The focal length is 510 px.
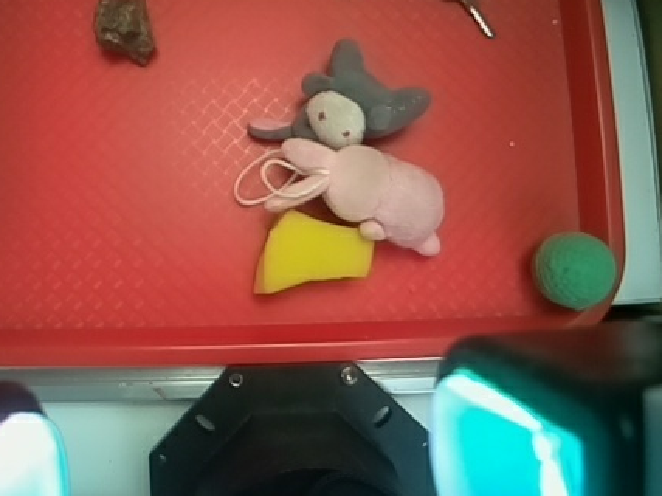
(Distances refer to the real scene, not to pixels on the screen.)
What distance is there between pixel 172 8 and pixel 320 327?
0.639 feet

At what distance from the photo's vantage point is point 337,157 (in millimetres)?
247

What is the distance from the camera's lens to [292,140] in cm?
25.4

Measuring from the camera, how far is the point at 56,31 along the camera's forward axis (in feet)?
0.852

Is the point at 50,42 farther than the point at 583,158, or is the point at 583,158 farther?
the point at 583,158

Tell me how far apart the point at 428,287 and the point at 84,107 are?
0.701 ft

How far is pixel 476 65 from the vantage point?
0.298 metres

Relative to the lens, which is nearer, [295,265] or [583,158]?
[295,265]

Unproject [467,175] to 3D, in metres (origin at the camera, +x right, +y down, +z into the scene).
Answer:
(0.076, -0.040, 0.296)

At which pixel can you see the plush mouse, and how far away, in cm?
(348, 117), 24.7 cm

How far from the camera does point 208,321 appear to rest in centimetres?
27.1

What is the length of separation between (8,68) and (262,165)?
0.502 feet

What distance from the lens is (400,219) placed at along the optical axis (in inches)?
9.95

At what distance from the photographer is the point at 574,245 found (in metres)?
0.283

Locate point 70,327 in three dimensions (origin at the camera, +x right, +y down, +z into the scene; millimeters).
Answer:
(-139, 44, 258)

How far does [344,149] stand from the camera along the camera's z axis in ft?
0.818

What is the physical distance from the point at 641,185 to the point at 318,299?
0.205m
